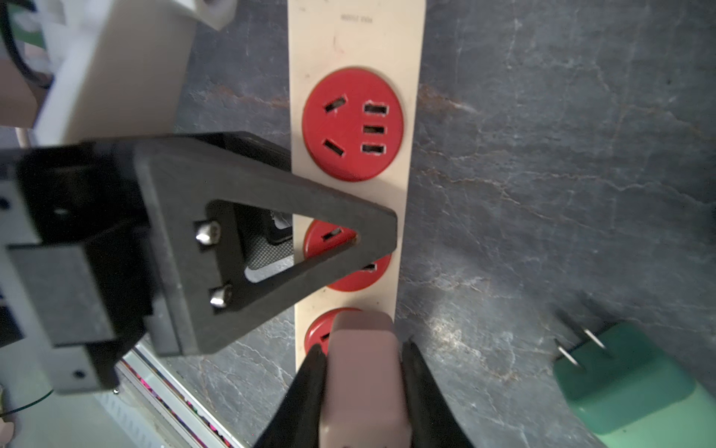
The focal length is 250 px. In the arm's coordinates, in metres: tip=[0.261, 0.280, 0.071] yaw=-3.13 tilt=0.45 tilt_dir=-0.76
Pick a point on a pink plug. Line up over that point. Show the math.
Pink plug: pixel (364, 382)
Where the gripper would land: (393, 293)
Gap right in the picture: about 0.009 m, ignoring height (the point only appears left of the landing spot because of the viewpoint)
Gap up in the picture: about 0.011 m, ignoring height (the point only appears below the landing spot because of the viewpoint)
Picture right, in the arm's axes = (cos(yaw), sin(yaw)) = (cos(-3.13), sin(-3.13)) = (-1.000, -0.012)
Picture up, in the arm's axes = (-sin(yaw), cos(yaw)) = (0.012, -1.000)
Move = gap right * picture right + gap up * picture up = 0.009 * (-1.000, -0.012) + 0.011 * (0.012, -1.000) = (-0.009, -0.011) m
Target = tip + move = (0.261, 0.280) + (-0.009, -0.011) = (0.252, 0.269) m
Distance to move = sqrt((-0.009)^2 + (-0.011)^2) = 0.014 m
Lined up before moving (within 0.02 m)? 0.014 < 0.02, so yes
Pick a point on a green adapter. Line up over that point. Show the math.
Green adapter: pixel (627, 388)
Where the gripper would land: (393, 293)
Gap right in the picture: about 0.098 m
Gap up in the picture: about -0.010 m
Picture right, in the arm's axes = (cos(yaw), sin(yaw)) = (cos(-3.13), sin(-3.13)) = (-1.000, -0.012)
Picture up, in the arm's axes = (-sin(yaw), cos(yaw)) = (0.012, -1.000)
Move = gap right * picture right + gap up * picture up = 0.098 * (-1.000, -0.012) + (-0.010) * (0.012, -1.000) = (-0.098, 0.009) m
Target = tip + move = (0.261, 0.280) + (-0.098, 0.009) = (0.163, 0.289) m
Distance to move = sqrt((-0.098)^2 + 0.009^2) = 0.098 m
Lined up before moving (within 0.02 m)? 0.098 >= 0.02, so no
